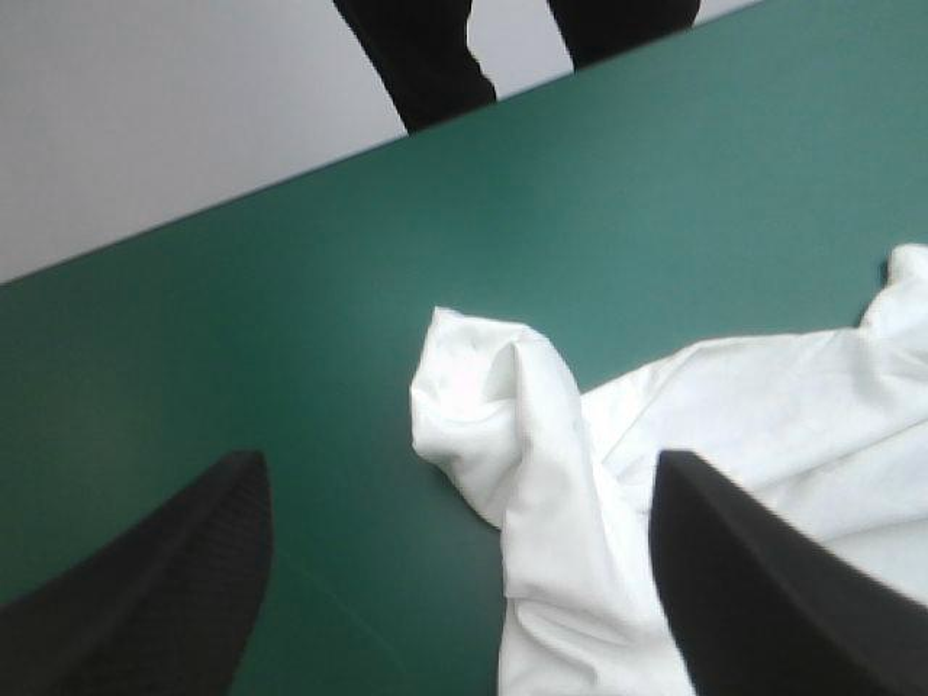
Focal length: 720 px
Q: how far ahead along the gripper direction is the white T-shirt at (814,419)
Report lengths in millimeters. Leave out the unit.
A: 238
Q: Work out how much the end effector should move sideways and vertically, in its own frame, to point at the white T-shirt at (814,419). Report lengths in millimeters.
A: right 191 / down 119
